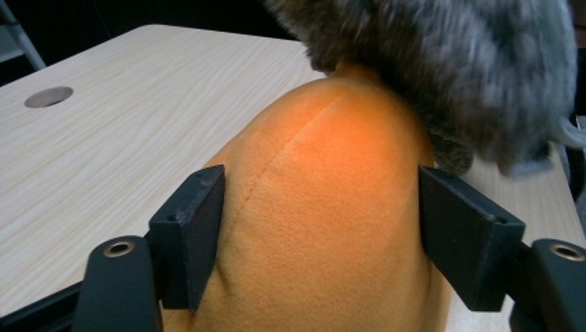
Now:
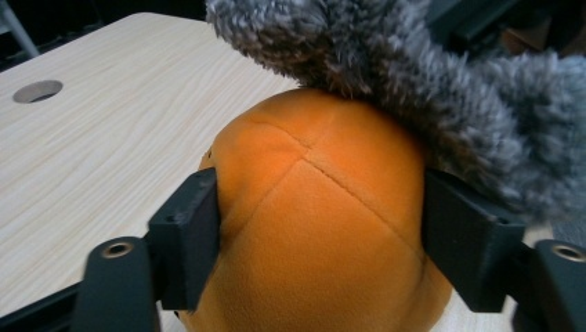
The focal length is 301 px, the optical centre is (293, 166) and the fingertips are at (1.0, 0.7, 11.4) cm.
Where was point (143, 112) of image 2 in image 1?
[151, 113]
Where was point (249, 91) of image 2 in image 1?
[258, 90]
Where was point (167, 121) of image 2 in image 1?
[176, 120]
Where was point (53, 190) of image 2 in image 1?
[61, 187]
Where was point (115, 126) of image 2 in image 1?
[124, 126]
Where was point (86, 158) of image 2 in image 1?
[95, 156]
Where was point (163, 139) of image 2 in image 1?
[172, 136]
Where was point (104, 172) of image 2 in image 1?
[112, 169]
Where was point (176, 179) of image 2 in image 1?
[184, 174]
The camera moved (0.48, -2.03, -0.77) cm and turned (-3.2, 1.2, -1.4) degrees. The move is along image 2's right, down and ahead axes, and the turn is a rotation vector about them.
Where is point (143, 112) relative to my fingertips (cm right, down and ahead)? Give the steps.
Same point in image 1: (151, 113)
Lens distortion: small
Without the rotation = (151, 113) rotated by (3.2, -1.2, 1.4) degrees = (143, 91)
Parallax in y = 91 - 112 = -21 px
Pixels from centre = 91 - 166 = -75 px
Depth = (focal length · move down - pixels from centre · move ahead) / parallax = (301 · (-2.03) - (-75) · (-0.77)) / (-21) = (-611.03 - 57.75) / (-21) = -668.78 / (-21) = 31.8 cm
Right of the camera = (x - centre x) · depth / focal length = (143 - 293) · 31.8 / 301 = -15.8 cm
Down from the camera = (y - centre y) · depth / focal length = (112 - 166) · 31.8 / 301 = -5.7 cm
From the fingertips = (right, down, depth) - fingertips = (-15.8, -5.7, 31.8) - (1.0, 0.7, 11.4) = (-16.8, -6.4, 20.4) cm
Is that point where the fingertips would close? no
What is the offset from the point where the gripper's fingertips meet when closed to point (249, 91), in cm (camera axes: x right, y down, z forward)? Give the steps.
Same point in image 1: (258, 90)
Lens distortion: small
Without the rotation = (258, 90) rotated by (3.2, -1.2, 1.4) degrees = (253, 71)
Parallax in y = 71 - 91 = -20 px
Pixels from centre = 71 - 166 = -95 px
Depth = (focal length · move down - pixels from centre · move ahead) / parallax = (301 · (-2.03) - (-95) · (-0.77)) / (-20) = (-611.03 - 73.15) / (-20) = -684.18 / (-20) = 34.2 cm
Right of the camera = (x - centre x) · depth / focal length = (249 - 293) · 34.2 / 301 = -5.0 cm
Down from the camera = (y - centre y) · depth / focal length = (91 - 166) · 34.2 / 301 = -8.5 cm
From the fingertips = (right, down, depth) - fingertips = (-5.0, -8.5, 34.2) - (1.0, 0.7, 11.4) = (-6.0, -9.2, 22.8) cm
Is that point where the fingertips would close? no
